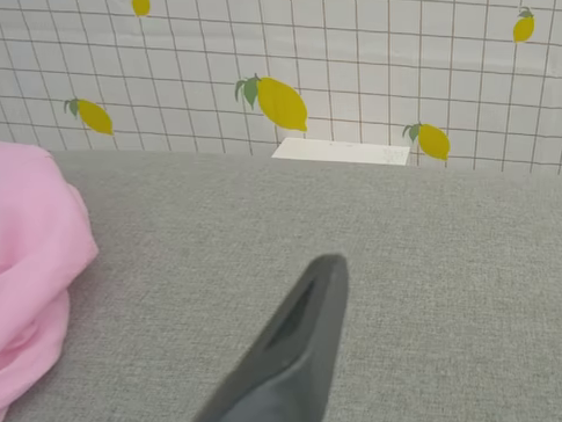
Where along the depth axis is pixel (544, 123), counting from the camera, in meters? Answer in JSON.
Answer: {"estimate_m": 0.845}
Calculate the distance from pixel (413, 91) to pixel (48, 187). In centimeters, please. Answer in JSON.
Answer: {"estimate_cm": 66.2}
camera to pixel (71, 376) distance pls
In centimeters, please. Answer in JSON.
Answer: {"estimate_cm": 28.5}
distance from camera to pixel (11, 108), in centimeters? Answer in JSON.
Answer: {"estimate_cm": 116.3}
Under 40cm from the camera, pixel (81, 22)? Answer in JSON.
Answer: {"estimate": false}
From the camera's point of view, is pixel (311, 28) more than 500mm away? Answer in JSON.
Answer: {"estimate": true}
